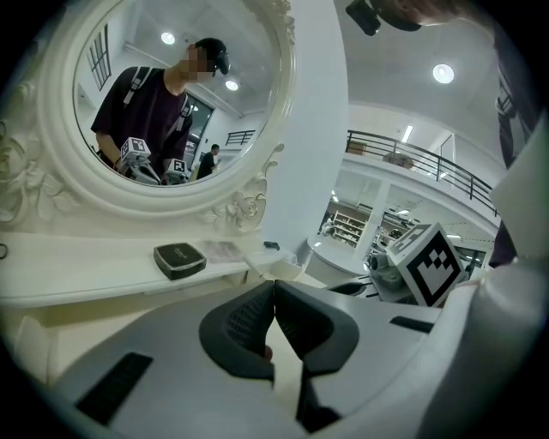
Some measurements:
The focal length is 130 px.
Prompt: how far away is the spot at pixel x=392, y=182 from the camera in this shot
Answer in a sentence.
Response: Its depth is about 2.58m.

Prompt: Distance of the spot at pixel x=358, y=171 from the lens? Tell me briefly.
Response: 3.02m.

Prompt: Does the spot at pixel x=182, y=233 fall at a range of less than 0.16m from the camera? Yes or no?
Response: no

